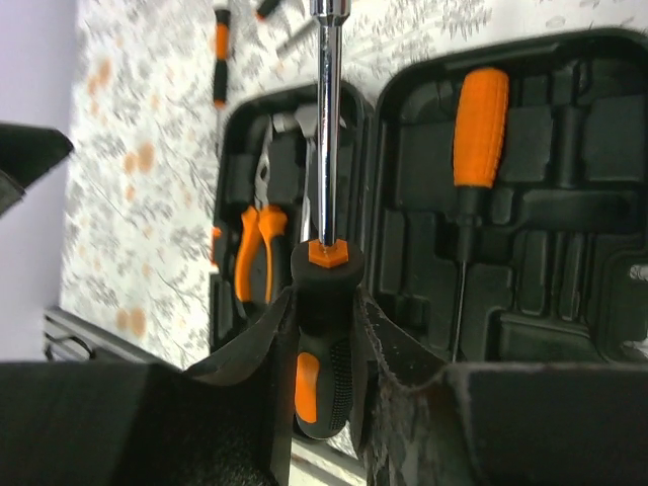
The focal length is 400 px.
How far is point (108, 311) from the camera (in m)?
0.532
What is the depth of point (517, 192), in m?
0.212
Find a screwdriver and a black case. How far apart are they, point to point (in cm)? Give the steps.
Screwdriver: pixel (480, 126), depth ≈ 21.0 cm
Black case: pixel (557, 291), depth ≈ 19.2 cm
Difference across the image ≈ 9.1 cm
Depth difference = 21.0 - 19.2 = 1.8 cm
Distance = √(difference across the image² + depth difference²) = √(9.1² + 1.8²) = 9.3 cm
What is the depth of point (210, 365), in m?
0.078
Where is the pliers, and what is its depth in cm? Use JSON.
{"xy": [264, 220], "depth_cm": 31.1}
